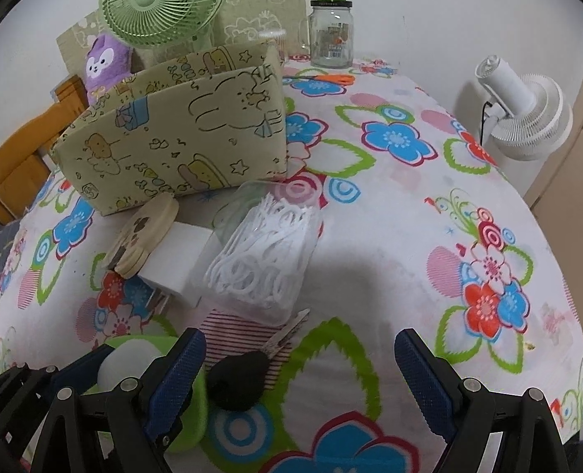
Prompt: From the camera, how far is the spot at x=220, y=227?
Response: Approximately 6.9 in.

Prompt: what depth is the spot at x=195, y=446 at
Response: Approximately 3.9 in.

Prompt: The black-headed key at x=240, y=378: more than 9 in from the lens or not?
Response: No.

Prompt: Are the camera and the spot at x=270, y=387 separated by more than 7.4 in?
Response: No.

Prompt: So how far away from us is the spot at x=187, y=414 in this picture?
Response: Approximately 4.0 in.

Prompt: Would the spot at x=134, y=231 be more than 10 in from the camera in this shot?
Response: No.

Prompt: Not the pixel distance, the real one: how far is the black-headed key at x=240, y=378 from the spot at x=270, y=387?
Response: Approximately 0.7 in.

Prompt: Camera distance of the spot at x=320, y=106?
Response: Approximately 11.4 in.

